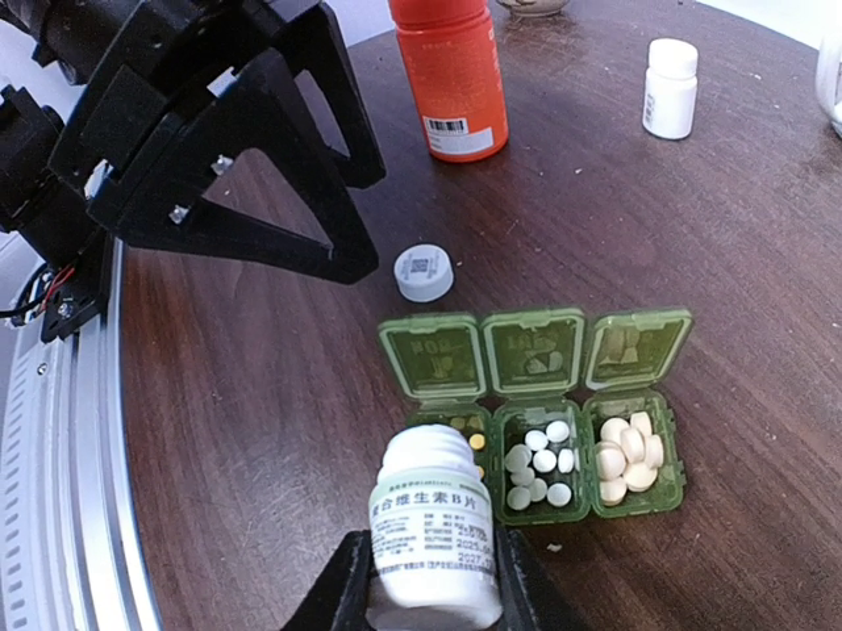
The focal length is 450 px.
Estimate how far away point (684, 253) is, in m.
0.188
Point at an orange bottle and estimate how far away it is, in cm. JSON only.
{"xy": [445, 36], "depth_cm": 19.4}
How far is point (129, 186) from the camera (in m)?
0.093
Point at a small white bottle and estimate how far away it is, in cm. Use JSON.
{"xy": [674, 58], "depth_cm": 20.0}
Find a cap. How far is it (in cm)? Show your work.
Pixel: (422, 268)
Edge pixels: (397, 282), (450, 264)
Size in pixels = √((450 − 397)² + (282 − 264)²) = 56 px
Physical size ≈ 2.5 cm
Depth = focal length × physical size / size in pixels = 450 × 2.5 / 56 = 20.1 cm
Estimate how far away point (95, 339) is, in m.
0.242
